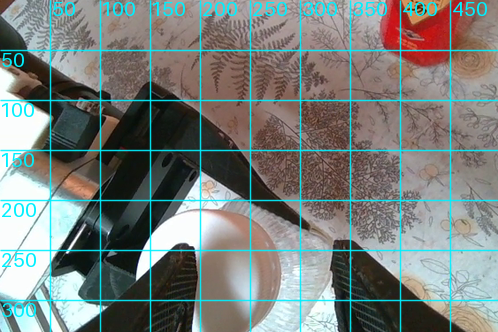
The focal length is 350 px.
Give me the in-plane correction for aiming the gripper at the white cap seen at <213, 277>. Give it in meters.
Left by 0.015 m, down by 0.006 m
